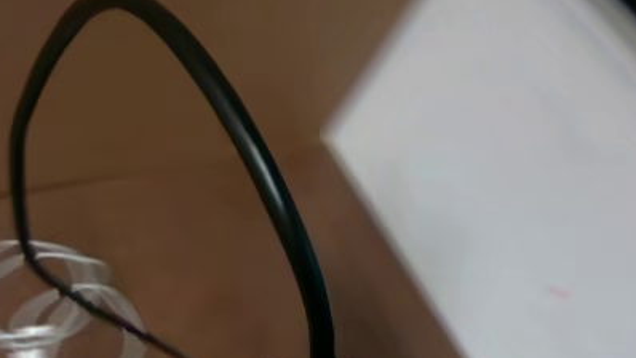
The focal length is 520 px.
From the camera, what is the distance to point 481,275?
616 millimetres

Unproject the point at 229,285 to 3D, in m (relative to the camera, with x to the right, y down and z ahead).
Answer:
(-0.098, 0.118, 0.572)

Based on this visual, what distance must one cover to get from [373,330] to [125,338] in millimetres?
283

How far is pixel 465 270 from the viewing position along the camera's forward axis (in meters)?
0.632

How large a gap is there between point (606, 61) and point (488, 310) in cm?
30.7

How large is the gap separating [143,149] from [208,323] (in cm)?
20.7

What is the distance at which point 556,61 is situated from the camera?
51.0cm

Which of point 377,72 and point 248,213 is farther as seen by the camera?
point 377,72

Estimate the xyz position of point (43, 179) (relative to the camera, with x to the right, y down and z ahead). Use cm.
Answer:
(-28.6, 0.1, 54.3)

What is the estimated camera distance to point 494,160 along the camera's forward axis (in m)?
0.579

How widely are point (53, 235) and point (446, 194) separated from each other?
0.442m

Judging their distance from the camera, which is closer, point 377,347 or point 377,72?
point 377,347

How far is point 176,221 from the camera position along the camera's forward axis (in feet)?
1.947

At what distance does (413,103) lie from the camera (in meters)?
0.653

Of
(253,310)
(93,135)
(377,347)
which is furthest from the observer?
(377,347)

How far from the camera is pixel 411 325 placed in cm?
64.5

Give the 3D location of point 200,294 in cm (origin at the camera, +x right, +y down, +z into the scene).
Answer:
(-12.5, 12.4, 55.1)

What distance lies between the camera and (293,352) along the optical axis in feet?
1.822

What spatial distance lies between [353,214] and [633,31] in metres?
0.387

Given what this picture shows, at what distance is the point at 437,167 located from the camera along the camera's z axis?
2.104ft

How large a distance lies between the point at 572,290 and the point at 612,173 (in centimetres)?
13.0

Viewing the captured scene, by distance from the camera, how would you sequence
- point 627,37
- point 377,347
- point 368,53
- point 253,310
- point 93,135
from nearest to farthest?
1. point 627,37
2. point 93,135
3. point 253,310
4. point 377,347
5. point 368,53

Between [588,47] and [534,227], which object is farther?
[534,227]
